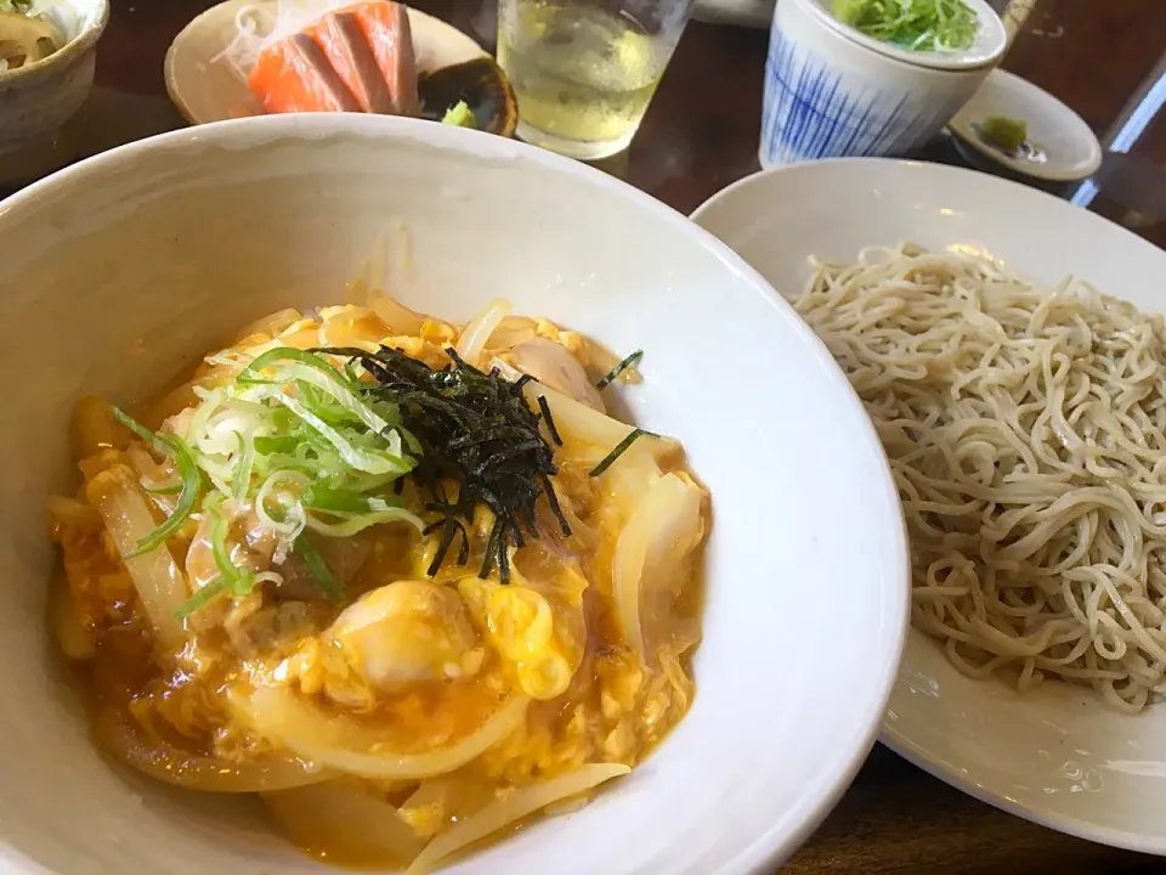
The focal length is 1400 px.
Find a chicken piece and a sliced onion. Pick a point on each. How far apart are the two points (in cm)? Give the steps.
Chicken piece: at (407, 636), depth ≈ 33.3 cm
Sliced onion: at (367, 743), depth ≈ 33.1 cm
Offset in the image plane ≈ 2.7 cm
Depth offset = 33.3 - 33.1 = 0.2 cm
Distance = √(offset in the image plane² + depth offset²) = √(2.7² + 0.2²) = 2.7 cm
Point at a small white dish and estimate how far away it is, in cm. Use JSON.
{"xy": [1043, 131], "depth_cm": 69.0}
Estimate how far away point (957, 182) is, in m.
0.621
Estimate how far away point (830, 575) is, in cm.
35.5
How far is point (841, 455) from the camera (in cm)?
36.3
